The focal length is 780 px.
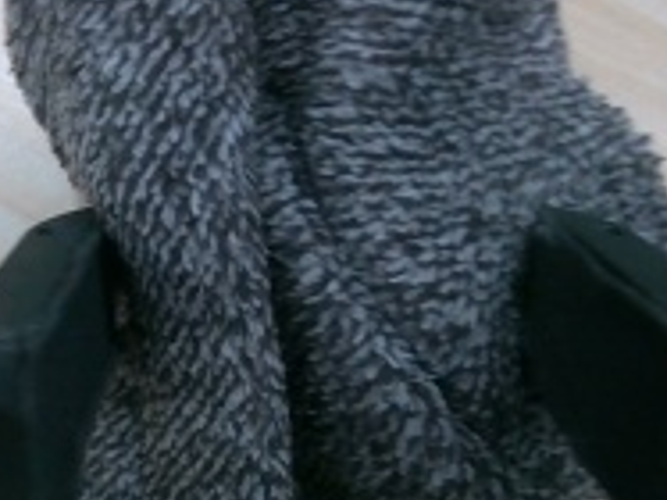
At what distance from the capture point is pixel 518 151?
114mm

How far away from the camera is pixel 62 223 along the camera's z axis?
0.285ft

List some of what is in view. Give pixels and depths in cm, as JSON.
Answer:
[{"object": "crumpled grey towel", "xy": [337, 141], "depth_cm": 10.5}]

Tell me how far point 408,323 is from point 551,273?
23 millimetres

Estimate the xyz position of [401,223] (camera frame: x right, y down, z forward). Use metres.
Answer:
(0.009, -0.004, 0.106)

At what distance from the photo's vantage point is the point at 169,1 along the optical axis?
0.297ft

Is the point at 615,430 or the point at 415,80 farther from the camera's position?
the point at 415,80

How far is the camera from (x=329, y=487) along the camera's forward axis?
0.116 meters

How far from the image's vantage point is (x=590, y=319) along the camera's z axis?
0.085 meters

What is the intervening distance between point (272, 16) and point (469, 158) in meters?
0.034

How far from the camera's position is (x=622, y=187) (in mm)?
108

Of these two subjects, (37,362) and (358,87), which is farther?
(358,87)

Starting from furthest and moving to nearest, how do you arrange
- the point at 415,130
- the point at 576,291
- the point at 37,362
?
the point at 415,130 > the point at 576,291 > the point at 37,362

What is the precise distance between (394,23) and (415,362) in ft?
0.150

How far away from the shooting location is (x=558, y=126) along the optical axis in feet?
0.385

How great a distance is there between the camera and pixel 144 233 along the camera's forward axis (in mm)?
92

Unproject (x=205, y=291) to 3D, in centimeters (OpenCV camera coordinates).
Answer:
(-1.6, 0.5, 9.7)
